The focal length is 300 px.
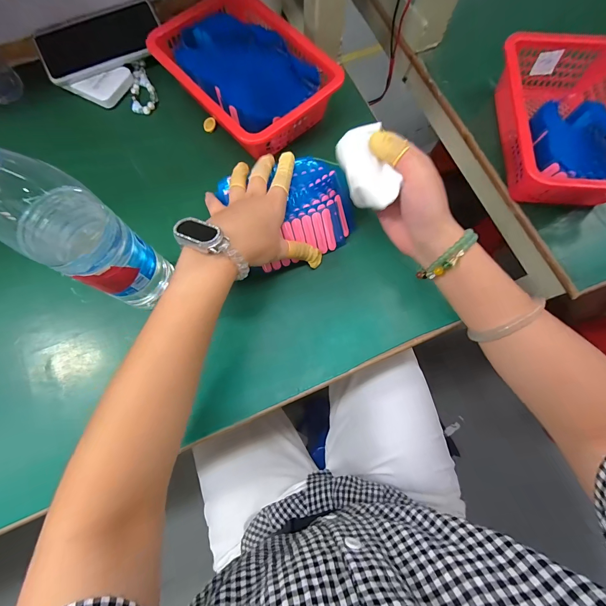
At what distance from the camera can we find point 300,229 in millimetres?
342

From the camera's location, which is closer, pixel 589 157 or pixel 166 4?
pixel 589 157

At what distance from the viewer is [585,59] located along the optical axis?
1.258 ft

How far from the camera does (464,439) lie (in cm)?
95.9

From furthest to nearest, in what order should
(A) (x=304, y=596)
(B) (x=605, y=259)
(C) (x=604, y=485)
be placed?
1. (B) (x=605, y=259)
2. (C) (x=604, y=485)
3. (A) (x=304, y=596)

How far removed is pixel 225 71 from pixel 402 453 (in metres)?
0.555

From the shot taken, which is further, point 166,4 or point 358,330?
point 166,4

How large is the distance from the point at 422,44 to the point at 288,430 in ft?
2.151

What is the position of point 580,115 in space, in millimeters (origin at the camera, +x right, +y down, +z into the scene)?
(327, -221, 355)

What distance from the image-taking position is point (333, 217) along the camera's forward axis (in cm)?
34.6

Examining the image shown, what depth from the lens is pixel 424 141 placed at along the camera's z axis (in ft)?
1.603

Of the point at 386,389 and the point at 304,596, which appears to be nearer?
the point at 304,596

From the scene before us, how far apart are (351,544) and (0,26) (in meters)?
0.695

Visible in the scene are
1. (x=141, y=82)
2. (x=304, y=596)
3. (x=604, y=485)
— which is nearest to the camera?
(x=304, y=596)

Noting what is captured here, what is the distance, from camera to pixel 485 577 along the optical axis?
18.9 cm

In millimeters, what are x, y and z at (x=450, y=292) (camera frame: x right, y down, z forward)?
(149, -11, 304)

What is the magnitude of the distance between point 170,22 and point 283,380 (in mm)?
475

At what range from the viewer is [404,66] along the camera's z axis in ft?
1.565

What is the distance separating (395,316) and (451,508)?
288 millimetres

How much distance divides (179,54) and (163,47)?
0.021m

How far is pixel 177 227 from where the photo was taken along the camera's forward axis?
25.4cm

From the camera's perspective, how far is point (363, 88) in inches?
23.02

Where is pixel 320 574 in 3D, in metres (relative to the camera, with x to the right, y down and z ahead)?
(0.012, 0.188, 0.208)
